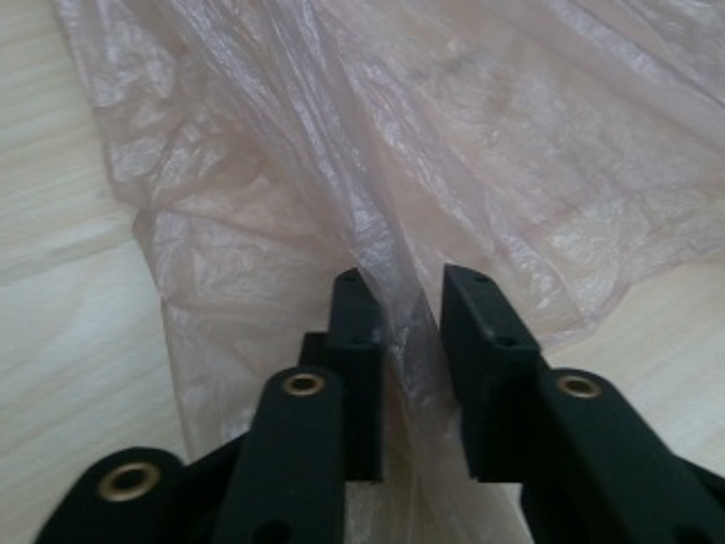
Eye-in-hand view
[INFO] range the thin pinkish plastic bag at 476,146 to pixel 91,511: 115 mm.
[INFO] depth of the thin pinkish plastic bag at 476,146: 131 mm.
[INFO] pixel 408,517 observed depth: 88 mm.
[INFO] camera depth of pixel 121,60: 134 mm.
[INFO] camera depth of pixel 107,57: 134 mm.
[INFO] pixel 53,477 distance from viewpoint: 103 mm.
